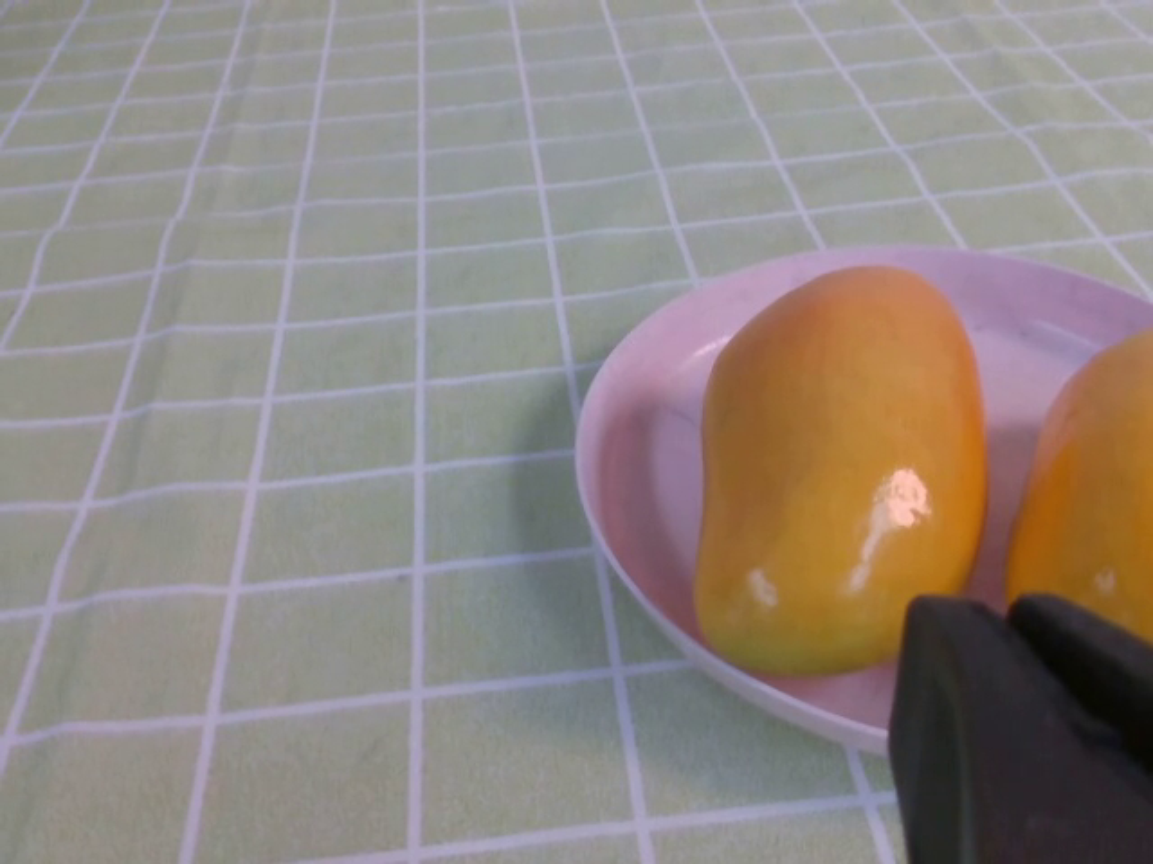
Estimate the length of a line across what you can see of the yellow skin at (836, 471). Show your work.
True size ≈ 6.3 cm
Opposite edges: (704, 464), (986, 479)
Size in pixels = √((986 - 704)² + (479 - 464)²) = 282 px
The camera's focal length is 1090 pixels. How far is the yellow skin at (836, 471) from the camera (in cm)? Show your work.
Depth = focal length · true size / size in pixels = 1090 · 6.3 / 282 = 24.4 cm
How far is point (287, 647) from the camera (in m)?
0.275
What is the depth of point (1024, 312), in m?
0.343
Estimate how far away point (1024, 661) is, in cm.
9.6
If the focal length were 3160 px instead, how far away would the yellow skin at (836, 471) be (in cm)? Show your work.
Depth = focal length · true size / size in pixels = 3160 · 6.3 / 282 = 70.6 cm
